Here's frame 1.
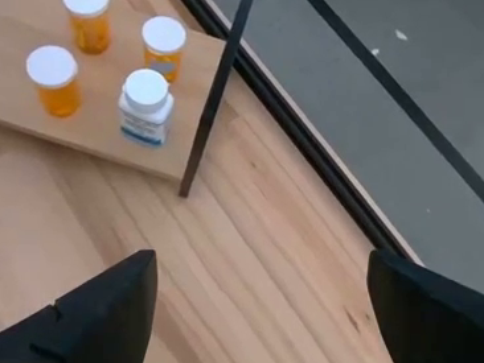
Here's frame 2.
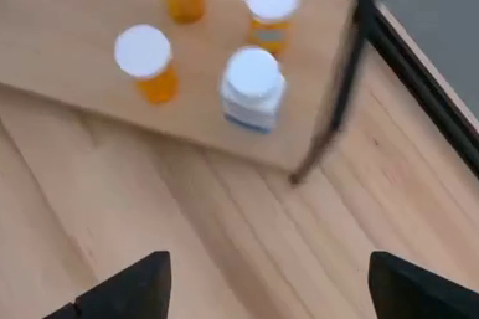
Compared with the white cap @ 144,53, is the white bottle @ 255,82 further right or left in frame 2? right
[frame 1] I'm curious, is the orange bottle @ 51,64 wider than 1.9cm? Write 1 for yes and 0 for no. 1
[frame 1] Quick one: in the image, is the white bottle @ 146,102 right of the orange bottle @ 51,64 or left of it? right
